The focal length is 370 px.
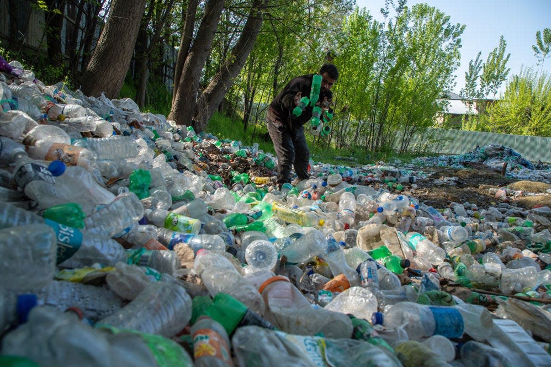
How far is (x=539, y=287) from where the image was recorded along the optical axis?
2.55 m

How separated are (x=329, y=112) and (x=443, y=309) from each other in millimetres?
3461

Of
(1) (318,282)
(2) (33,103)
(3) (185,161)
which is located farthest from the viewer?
(3) (185,161)

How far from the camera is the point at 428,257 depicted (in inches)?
117

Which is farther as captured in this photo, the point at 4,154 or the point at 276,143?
the point at 276,143

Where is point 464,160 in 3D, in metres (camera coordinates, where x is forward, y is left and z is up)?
(14.10, -7.24, 0.89)

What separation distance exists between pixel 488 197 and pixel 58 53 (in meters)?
8.36

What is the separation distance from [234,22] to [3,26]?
16.5 ft

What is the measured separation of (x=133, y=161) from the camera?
3311 mm

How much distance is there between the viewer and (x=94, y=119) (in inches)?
152

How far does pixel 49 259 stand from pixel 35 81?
153 inches

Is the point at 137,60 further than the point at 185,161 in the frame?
Yes

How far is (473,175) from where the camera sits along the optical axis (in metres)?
8.19

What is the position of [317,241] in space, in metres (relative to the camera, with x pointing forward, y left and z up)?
(2.60, -0.30, -0.42)

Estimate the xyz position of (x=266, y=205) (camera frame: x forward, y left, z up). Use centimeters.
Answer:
(370, 9, -22)

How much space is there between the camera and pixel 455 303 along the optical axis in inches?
77.3

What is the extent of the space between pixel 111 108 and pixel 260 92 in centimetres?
767

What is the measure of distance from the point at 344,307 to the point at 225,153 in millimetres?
4873

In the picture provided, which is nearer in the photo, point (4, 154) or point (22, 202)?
point (22, 202)

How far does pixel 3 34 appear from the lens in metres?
7.00

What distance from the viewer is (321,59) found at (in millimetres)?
11585

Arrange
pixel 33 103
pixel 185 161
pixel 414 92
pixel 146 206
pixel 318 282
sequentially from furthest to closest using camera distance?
pixel 414 92 → pixel 185 161 → pixel 33 103 → pixel 146 206 → pixel 318 282

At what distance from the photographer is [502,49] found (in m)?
34.1
